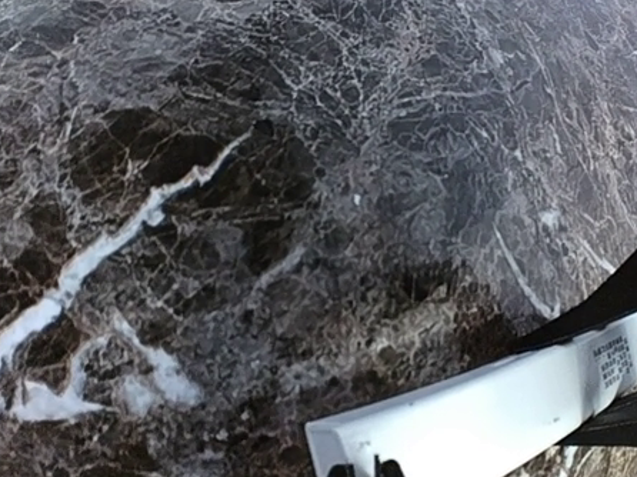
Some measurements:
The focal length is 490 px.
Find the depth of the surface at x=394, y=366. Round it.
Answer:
14 cm.
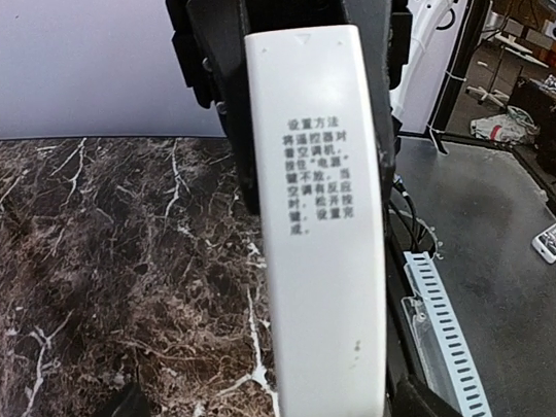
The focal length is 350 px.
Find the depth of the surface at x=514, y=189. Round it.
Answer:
62 cm.
